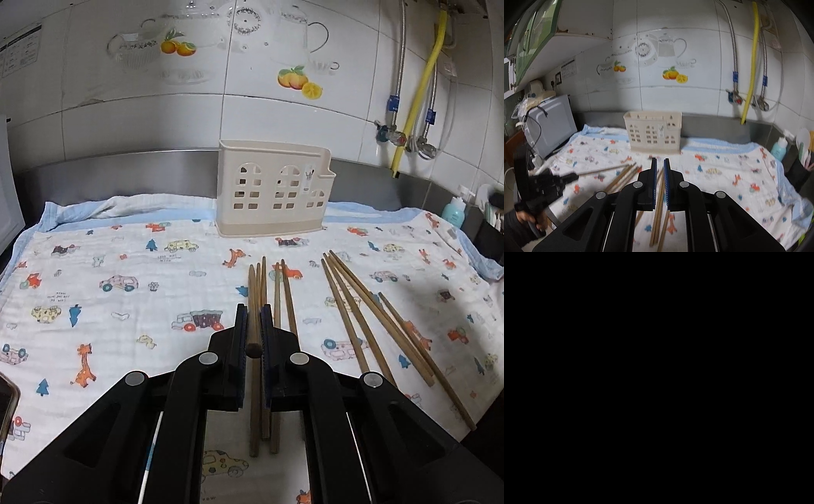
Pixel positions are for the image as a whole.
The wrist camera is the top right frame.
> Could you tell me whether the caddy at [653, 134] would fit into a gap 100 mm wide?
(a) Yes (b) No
(b) No
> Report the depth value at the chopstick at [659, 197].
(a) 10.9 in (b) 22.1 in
(a) 10.9 in
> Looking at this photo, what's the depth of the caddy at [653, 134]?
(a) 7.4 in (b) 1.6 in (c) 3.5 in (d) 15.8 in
(d) 15.8 in
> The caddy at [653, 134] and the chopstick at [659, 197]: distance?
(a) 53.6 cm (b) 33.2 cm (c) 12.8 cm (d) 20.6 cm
(d) 20.6 cm
